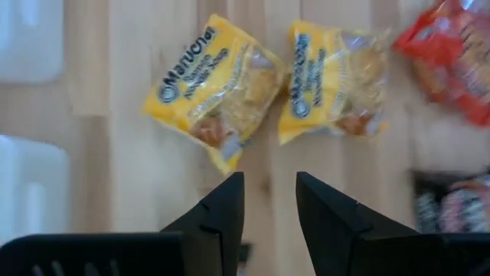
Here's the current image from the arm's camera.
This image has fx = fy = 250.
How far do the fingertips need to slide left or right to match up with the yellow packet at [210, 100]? Approximately 4.8 cm to the left.
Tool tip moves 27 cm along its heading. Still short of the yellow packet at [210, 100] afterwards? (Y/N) N
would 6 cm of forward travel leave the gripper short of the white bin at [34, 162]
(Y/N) Y
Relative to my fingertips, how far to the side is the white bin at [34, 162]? 18.7 cm to the left, more or less.
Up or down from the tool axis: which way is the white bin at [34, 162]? It's down.
